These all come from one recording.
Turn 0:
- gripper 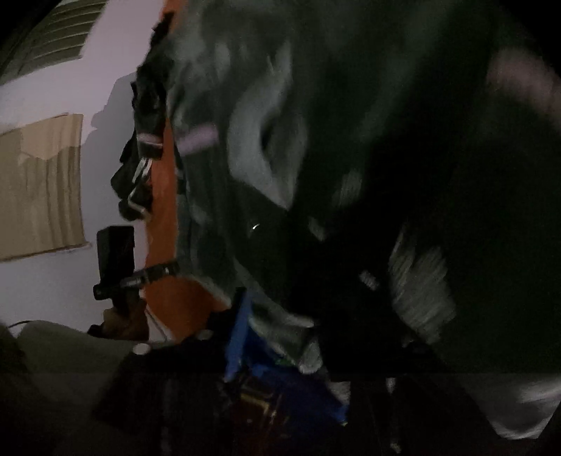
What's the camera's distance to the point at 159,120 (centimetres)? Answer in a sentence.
The depth is 39.0 cm.
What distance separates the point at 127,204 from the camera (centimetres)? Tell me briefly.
Maybe 63.1 cm.
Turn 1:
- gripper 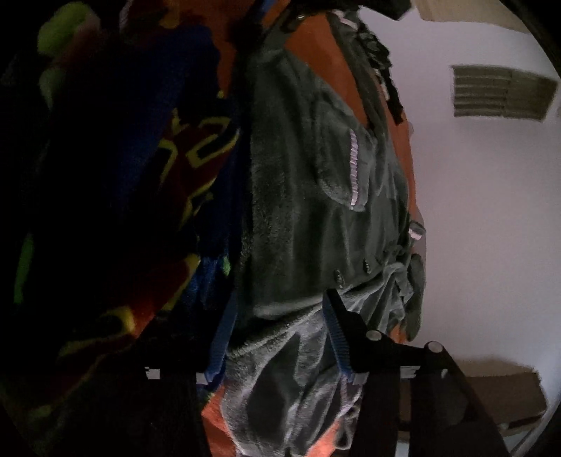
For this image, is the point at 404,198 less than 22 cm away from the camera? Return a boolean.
false
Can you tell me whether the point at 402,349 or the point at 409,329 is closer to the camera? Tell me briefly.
The point at 402,349, by the look of it.
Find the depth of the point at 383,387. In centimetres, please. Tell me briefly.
4.8 cm or so.
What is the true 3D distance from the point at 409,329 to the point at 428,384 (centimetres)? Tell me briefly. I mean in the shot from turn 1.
About 89.4 cm.
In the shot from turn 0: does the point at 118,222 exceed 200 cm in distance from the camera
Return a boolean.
false
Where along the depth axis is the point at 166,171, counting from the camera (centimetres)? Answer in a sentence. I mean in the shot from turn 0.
The depth is 42.2 cm.
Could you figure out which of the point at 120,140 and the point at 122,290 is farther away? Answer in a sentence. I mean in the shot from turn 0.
The farther one is the point at 120,140.
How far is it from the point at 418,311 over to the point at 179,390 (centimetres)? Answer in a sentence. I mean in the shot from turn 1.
That's roughly 98.5 cm.
